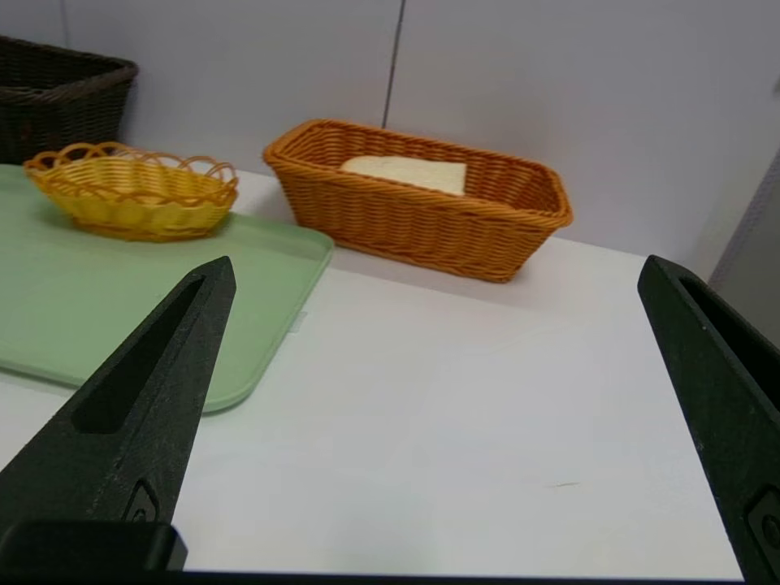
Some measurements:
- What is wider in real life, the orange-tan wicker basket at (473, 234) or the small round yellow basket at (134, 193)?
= orange-tan wicker basket
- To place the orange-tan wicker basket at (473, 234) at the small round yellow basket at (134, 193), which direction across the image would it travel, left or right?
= left
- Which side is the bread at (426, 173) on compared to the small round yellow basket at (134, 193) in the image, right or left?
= right
